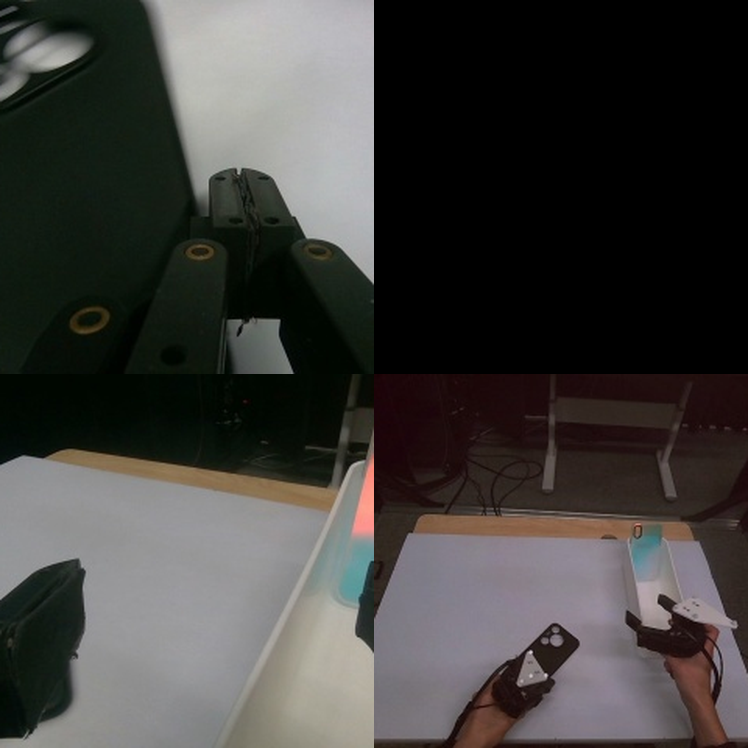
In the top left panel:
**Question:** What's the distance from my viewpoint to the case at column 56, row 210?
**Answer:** ~102 mm

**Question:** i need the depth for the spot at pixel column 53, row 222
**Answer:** ~100 mm

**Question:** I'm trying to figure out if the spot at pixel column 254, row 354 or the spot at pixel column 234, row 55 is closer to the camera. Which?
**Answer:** the spot at pixel column 254, row 354

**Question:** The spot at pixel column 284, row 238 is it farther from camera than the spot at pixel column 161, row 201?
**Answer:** no

